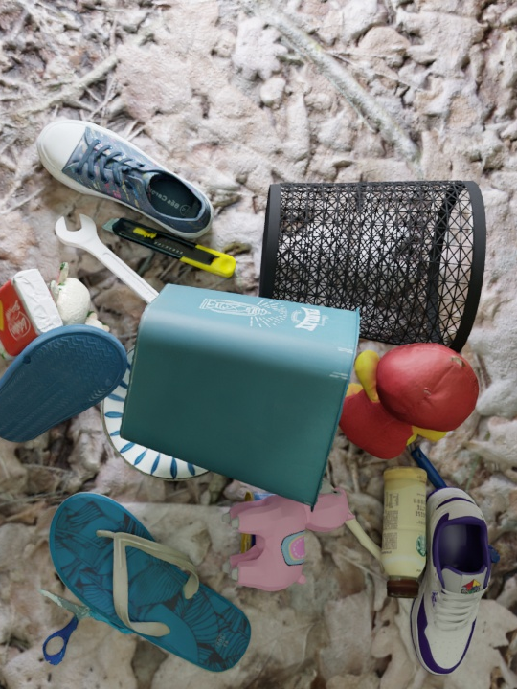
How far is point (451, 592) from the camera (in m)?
1.07
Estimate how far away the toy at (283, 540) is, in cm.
105.0
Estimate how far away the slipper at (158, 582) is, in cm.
106.0
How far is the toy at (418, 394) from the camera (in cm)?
106.7
